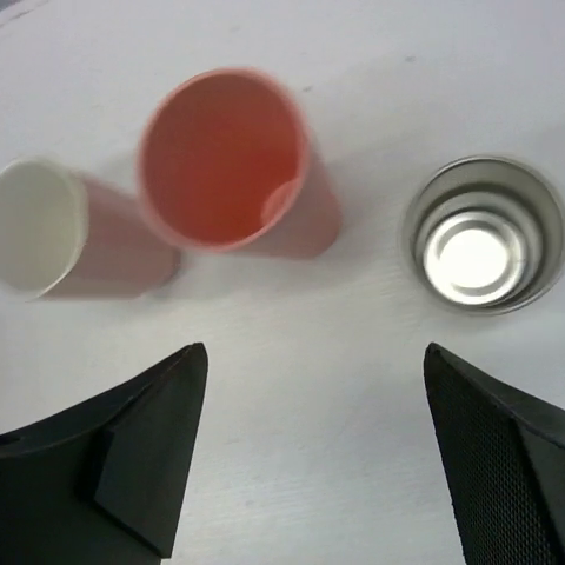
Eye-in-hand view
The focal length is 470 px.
Input: If the beige cup @ [57, 234] slid sideways at a constant speed, which way, left or right, would get it out of the photo later?
Output: right
Input: To look directly at the beige cup @ [57, 234], should a person facing the camera head-on turn right or left?
Output: right
Input: The small metal cup @ [486, 234] sits toward which compass direction, west or east, if this photo was taken with the camera level and looking north?
Output: east
